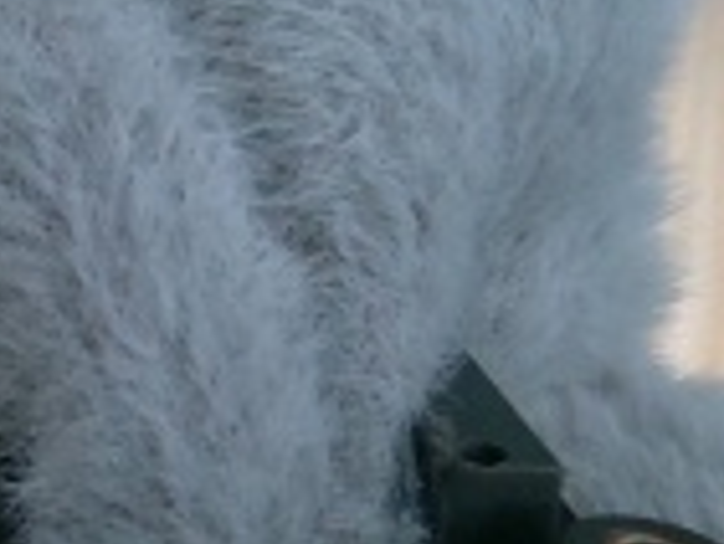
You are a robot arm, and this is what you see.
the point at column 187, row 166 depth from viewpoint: 3.1 inches
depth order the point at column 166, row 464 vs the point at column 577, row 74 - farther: The point at column 577, row 74
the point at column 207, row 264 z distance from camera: 3.1 inches
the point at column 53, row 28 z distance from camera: 3.1 inches
